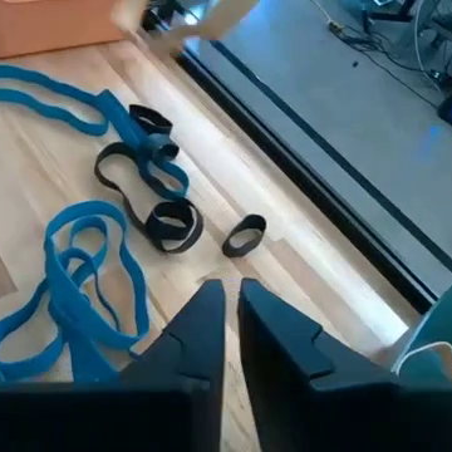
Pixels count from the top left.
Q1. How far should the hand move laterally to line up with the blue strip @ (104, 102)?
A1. left 114 millimetres

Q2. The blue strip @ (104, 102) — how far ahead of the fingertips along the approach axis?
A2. roughly 377 millimetres

